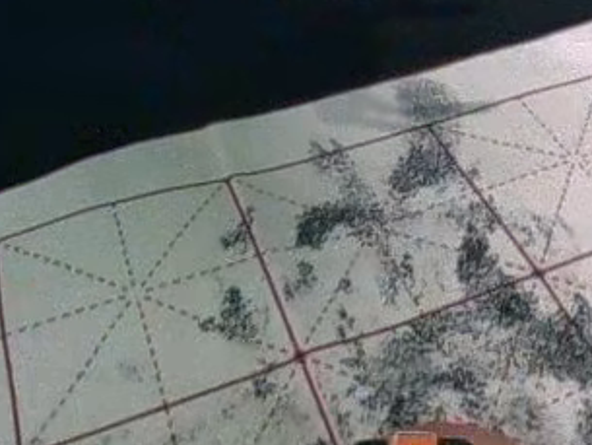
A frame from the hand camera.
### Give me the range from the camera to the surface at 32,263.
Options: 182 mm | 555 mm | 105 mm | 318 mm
318 mm

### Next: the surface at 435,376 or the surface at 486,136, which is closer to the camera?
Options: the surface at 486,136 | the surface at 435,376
the surface at 435,376

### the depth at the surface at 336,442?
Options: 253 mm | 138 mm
253 mm

